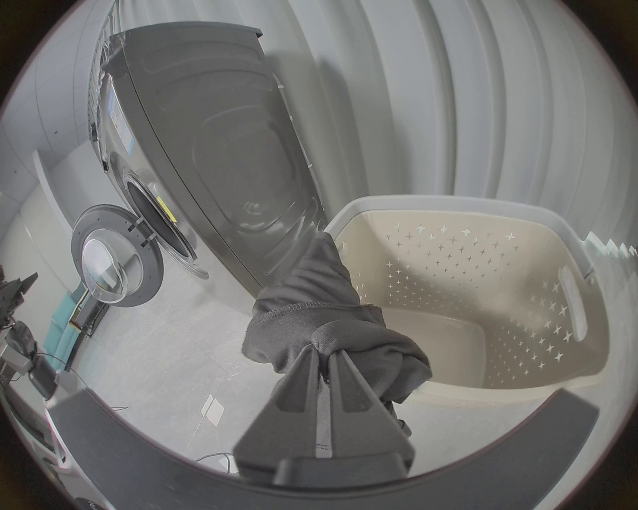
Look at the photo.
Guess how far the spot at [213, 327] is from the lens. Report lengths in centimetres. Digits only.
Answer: 65.2
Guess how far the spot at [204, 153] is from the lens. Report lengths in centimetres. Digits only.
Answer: 23.6
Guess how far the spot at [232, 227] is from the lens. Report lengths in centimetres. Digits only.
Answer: 30.8
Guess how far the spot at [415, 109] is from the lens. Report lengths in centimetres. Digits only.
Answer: 39.5
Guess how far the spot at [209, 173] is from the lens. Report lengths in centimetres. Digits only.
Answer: 25.3
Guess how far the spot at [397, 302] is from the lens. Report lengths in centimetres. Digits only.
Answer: 47.0
